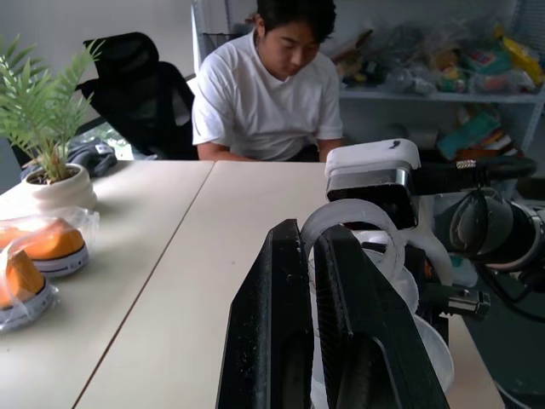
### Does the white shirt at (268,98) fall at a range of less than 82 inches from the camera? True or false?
True.

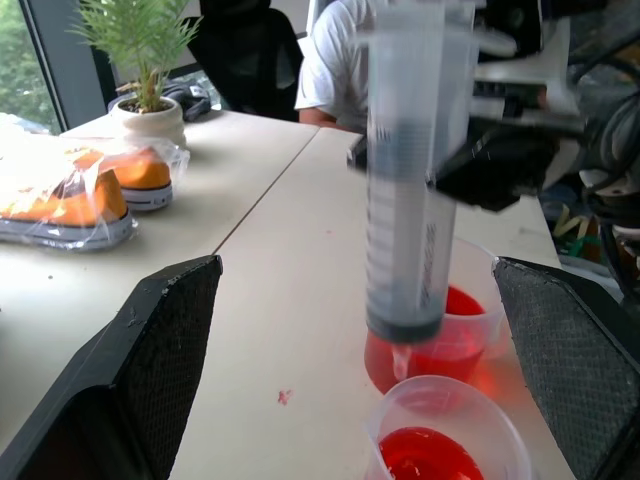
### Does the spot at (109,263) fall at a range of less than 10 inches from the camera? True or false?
False.

